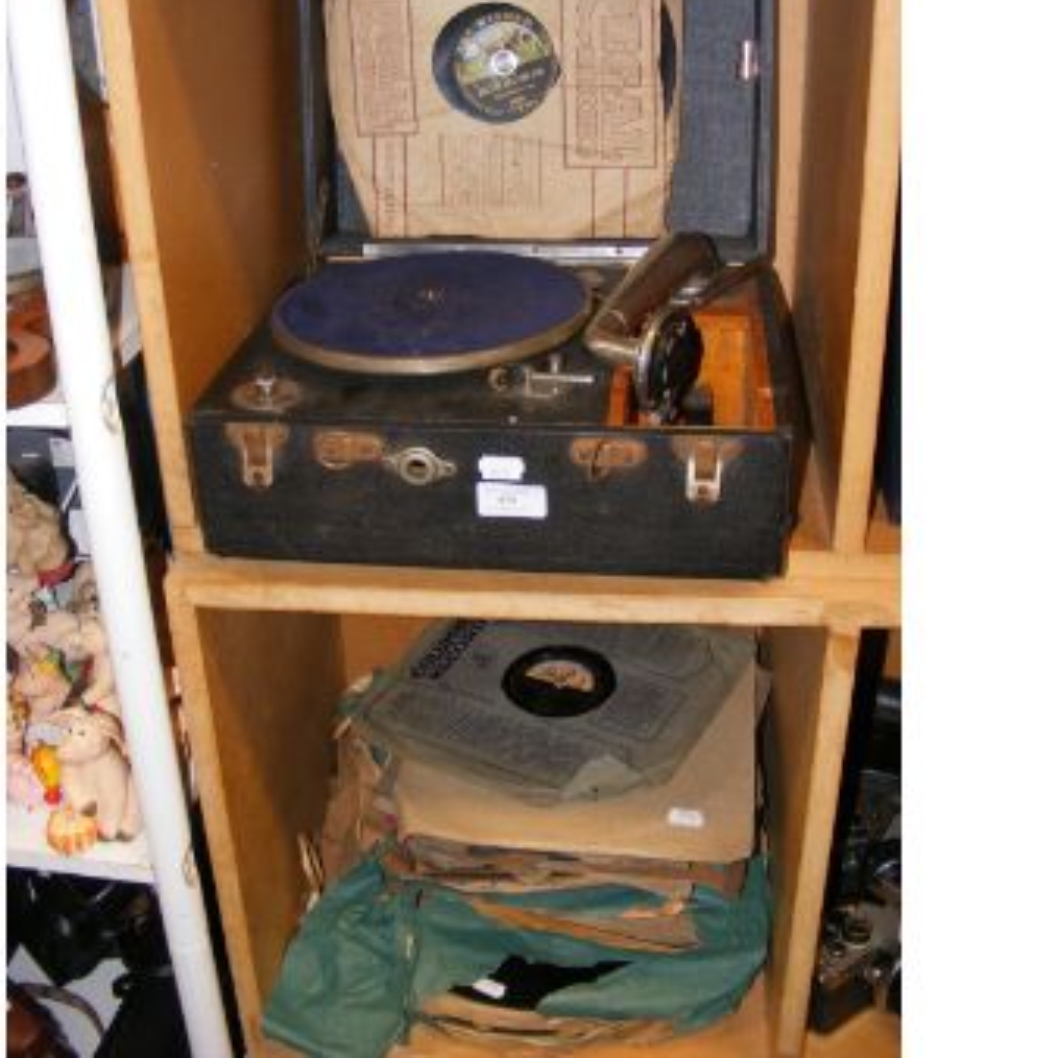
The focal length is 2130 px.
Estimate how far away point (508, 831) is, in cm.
178.5
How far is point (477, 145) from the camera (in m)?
1.785
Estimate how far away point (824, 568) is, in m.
1.516
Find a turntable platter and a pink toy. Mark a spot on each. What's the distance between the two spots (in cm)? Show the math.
Turntable platter: at (430, 311), depth ≈ 159.2 cm
Pink toy: at (98, 771), depth ≈ 168.3 cm
Offset in the image plane ≈ 44.3 cm
Depth offset = 168.3 − 159.2 = 9.1 cm
Distance = √(offset in the image plane² + depth offset²) = √(44.3² + 9.1²) = 45.2 cm
